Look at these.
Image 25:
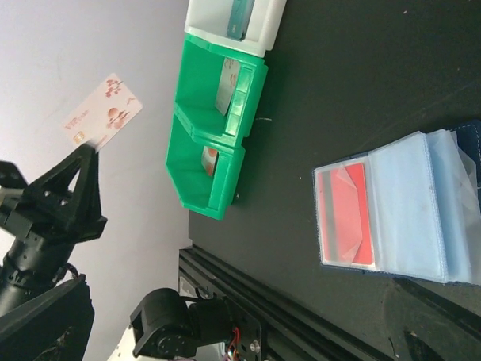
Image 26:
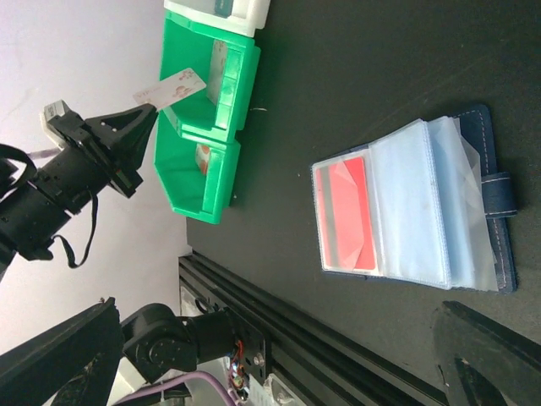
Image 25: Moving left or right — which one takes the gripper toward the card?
Left.
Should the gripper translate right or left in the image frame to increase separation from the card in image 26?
Right.
